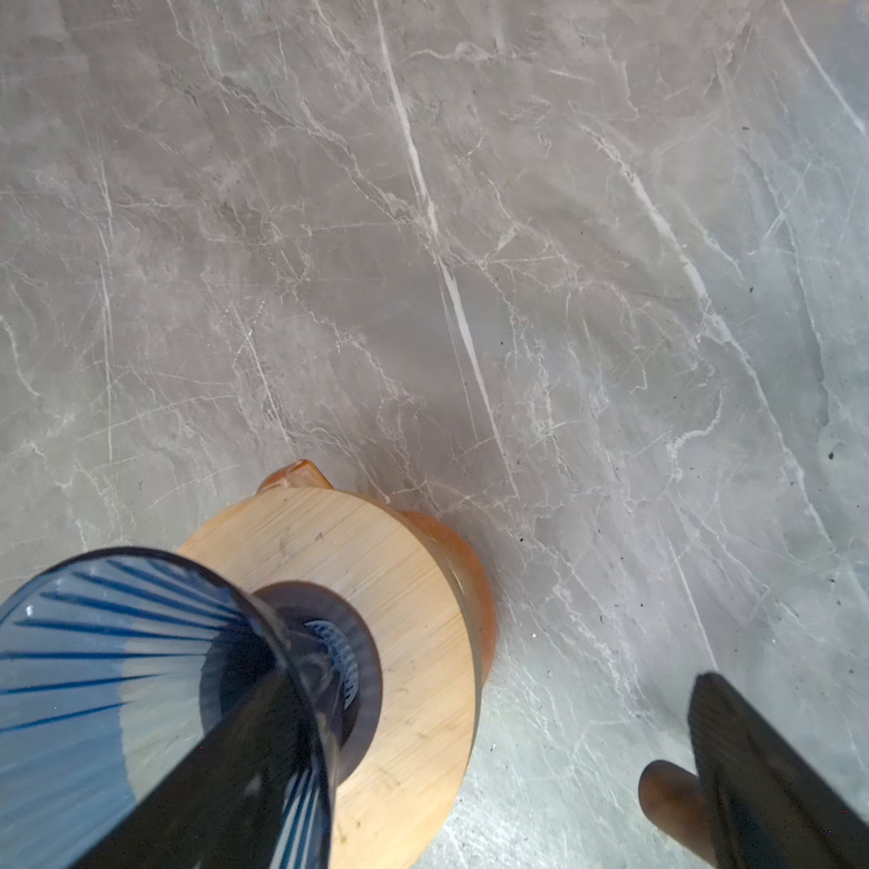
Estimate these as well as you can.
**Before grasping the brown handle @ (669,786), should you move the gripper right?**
Yes.

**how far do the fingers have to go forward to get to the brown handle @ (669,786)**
4.5 centimetres.

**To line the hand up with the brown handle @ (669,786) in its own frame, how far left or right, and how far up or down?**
6.6 centimetres right / 11.3 centimetres down.

